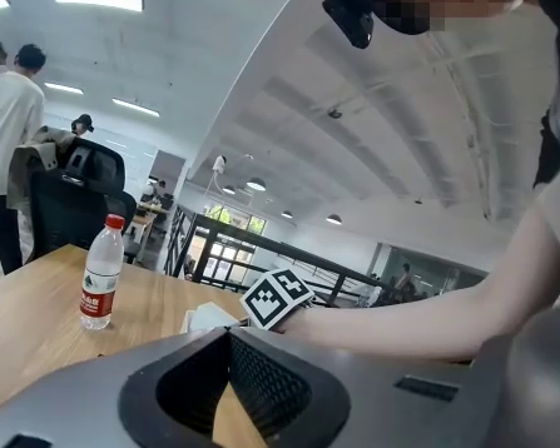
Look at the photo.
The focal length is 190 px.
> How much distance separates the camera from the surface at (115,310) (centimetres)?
29.3 cm.
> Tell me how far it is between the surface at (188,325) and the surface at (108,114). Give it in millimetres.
6005 mm.
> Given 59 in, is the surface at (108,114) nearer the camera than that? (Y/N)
N.
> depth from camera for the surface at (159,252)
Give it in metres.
2.926 m.
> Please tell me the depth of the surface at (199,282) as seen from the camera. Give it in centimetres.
120.0 cm.
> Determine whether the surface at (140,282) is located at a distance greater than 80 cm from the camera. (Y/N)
N.
